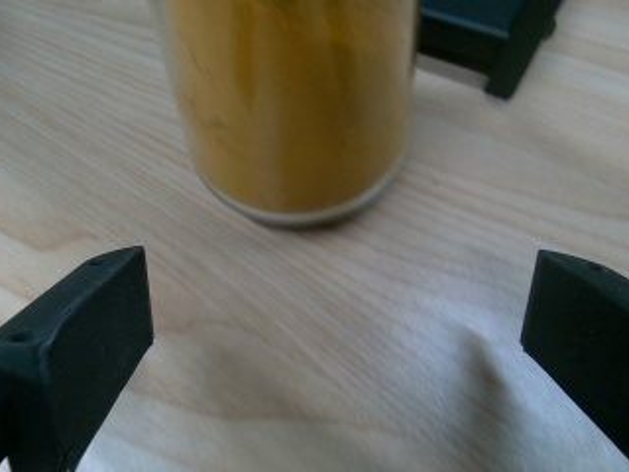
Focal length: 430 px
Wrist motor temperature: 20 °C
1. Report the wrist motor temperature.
20 °C
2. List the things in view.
Yellow-brown cylindrical container, wood-grain surface, black gripper fingers, dark object at the top right
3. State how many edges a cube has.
A cube has 12 edges.
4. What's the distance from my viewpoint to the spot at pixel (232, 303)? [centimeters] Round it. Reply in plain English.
Estimated at 11 cm.
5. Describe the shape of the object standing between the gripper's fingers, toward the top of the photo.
Cylindrical, like a can
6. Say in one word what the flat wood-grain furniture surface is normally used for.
Support
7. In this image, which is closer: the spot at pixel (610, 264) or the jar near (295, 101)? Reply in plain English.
The jar near (295, 101).
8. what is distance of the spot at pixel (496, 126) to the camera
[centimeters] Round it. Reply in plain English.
Roughly 14 cm from the viewpoint.
